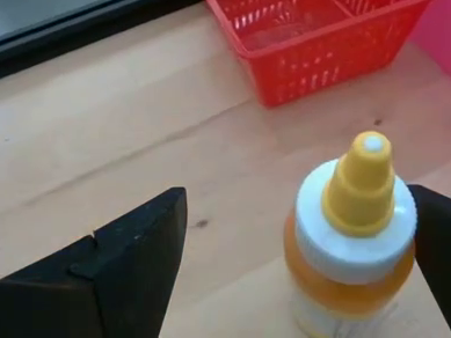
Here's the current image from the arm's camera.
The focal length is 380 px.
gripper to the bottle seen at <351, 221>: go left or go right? right
